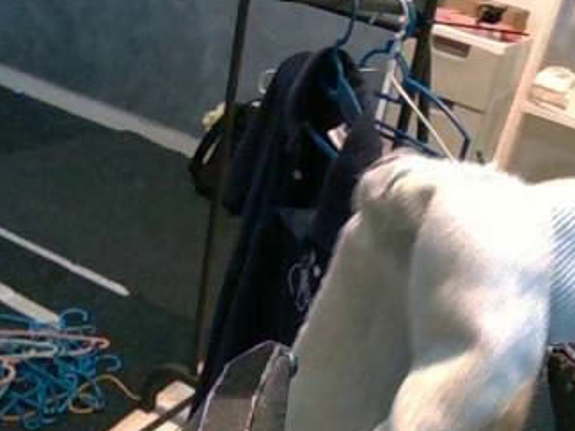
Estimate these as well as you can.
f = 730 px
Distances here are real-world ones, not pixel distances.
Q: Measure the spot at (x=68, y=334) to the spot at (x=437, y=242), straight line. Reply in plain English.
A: They're about 50.6 inches apart.
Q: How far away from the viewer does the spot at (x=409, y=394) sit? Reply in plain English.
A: Estimated at 3.9 inches.
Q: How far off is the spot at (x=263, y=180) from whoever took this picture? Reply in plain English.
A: 33.0 inches, roughly.
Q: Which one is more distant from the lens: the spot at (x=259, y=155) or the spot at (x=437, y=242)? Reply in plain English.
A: That would be the spot at (x=259, y=155).
